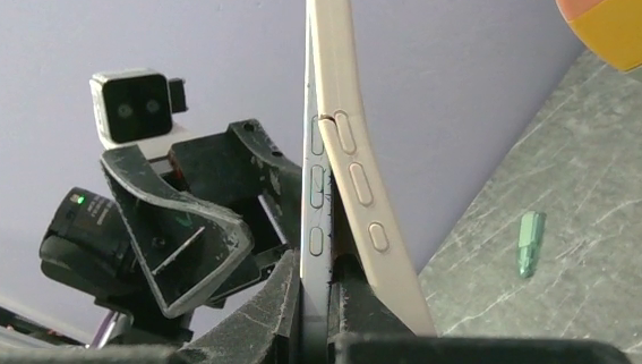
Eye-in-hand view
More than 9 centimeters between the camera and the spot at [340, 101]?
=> yep
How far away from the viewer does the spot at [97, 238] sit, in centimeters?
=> 33.8 centimeters
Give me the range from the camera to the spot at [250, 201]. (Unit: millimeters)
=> 312 millimeters
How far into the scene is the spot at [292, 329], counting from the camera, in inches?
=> 3.4 inches
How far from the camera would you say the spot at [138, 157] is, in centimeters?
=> 28.1 centimeters
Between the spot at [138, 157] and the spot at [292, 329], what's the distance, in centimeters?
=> 22.1 centimeters
